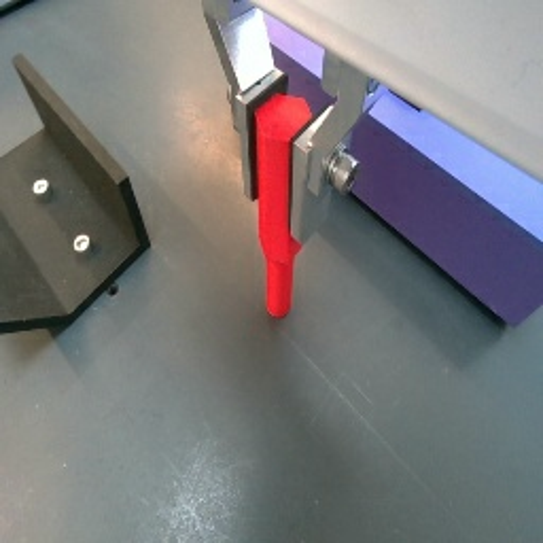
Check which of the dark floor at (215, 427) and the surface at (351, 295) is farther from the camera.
the surface at (351, 295)
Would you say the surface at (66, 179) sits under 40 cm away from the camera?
yes
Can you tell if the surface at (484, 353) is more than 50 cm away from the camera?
no
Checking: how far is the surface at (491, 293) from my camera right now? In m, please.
0.193 m
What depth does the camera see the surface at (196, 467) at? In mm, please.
164 mm
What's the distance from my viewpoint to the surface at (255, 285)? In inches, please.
8.1 in
